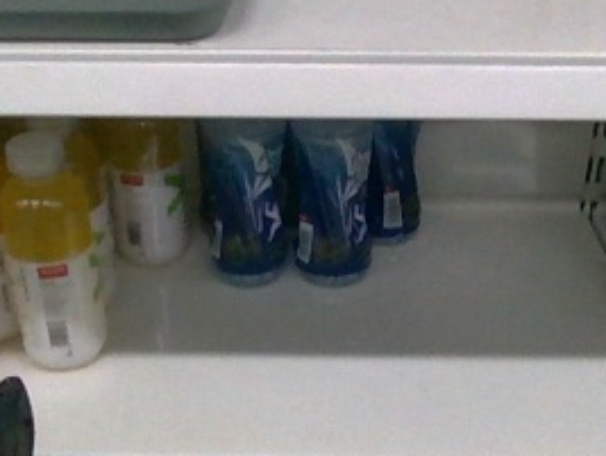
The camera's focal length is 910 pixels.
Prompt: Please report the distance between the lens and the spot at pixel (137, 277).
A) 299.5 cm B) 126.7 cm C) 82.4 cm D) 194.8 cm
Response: C)

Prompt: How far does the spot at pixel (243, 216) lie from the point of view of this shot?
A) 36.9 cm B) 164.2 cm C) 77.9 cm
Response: C)

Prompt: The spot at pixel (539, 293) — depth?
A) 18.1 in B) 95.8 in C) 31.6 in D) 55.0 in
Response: C)

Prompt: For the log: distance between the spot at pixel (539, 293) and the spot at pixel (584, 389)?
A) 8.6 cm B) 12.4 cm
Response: B)

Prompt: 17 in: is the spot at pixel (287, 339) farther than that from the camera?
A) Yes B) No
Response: A)

